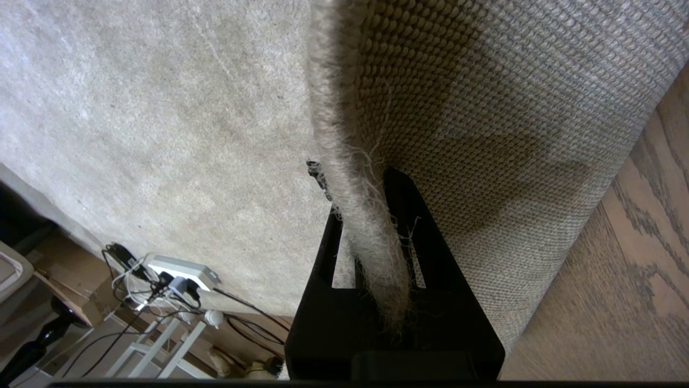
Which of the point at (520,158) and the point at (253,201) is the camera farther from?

the point at (253,201)

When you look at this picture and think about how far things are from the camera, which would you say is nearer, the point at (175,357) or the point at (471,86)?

the point at (471,86)

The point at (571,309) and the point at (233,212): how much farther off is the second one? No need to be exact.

about 9 inches

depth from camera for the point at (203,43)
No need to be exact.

about 12 inches

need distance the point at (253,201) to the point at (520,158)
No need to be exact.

about 14 inches

